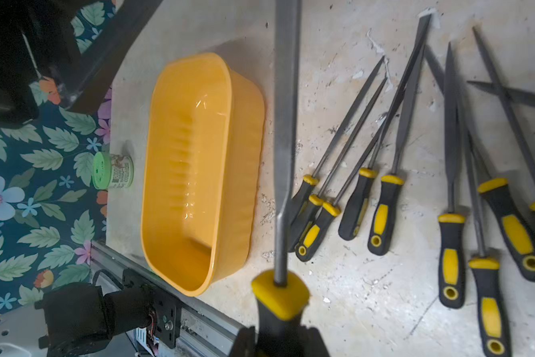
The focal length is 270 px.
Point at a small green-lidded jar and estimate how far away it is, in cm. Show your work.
Position in the image: (113, 167)
Edge pixels: (111, 187), (114, 154)
Apparent span = √((114 - 111)² + (187 - 154)²) = 33 px
Actual span ≈ 5.9 cm
Distance = focal length · actual span / apparent span = 270 · 5.9 / 33 = 48.3 cm
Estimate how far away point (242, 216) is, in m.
0.301
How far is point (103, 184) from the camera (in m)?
0.499
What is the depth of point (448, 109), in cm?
19.6
